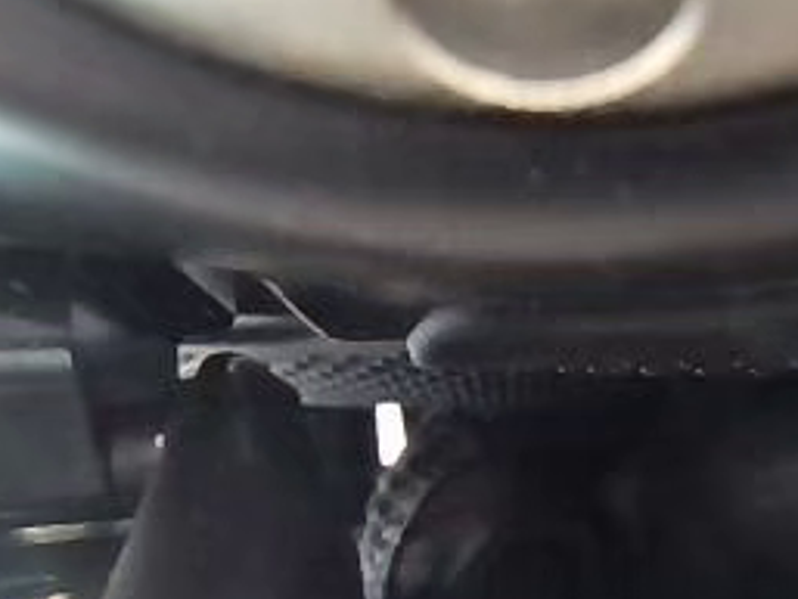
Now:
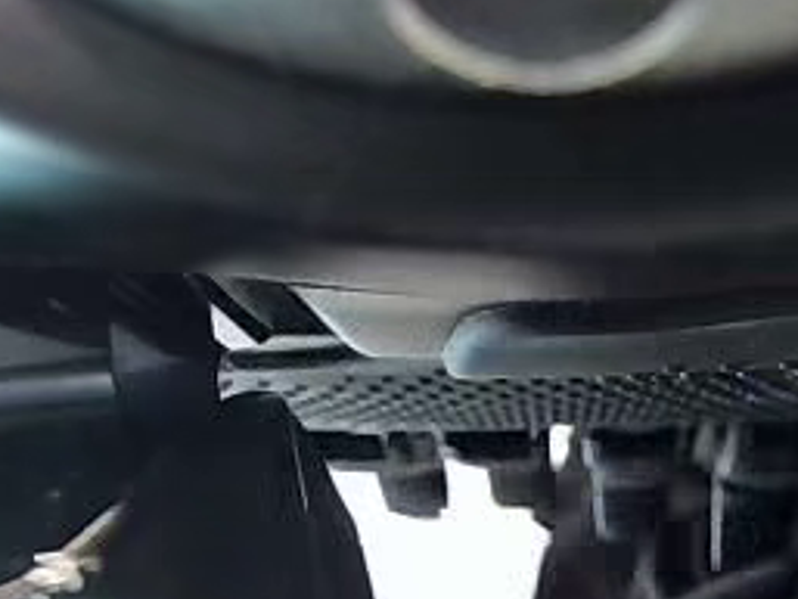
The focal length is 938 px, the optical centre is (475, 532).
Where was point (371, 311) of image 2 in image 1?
moved
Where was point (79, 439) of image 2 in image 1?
moved
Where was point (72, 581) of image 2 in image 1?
moved
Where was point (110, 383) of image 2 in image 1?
moved
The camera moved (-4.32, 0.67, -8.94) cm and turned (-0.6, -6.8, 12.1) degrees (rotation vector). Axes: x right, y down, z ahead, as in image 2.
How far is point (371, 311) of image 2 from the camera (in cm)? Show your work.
Same point in image 1: it moved, so can't triangulate
Estimated depth ≈ 6.8 cm
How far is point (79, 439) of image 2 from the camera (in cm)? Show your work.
Same point in image 1: it moved, so can't triangulate
Estimated depth ≈ 6.3 cm
